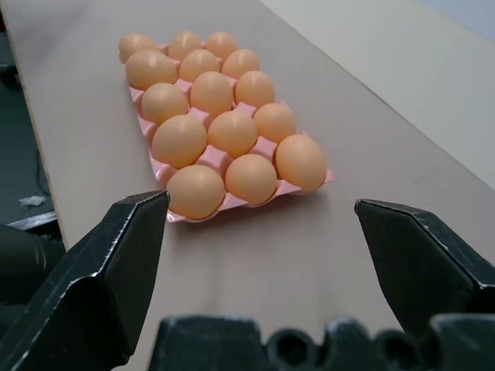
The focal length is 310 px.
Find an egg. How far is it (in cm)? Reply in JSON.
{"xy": [196, 188], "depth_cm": 20.5}
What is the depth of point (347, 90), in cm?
38.4
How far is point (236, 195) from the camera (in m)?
0.220
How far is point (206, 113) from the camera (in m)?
0.271
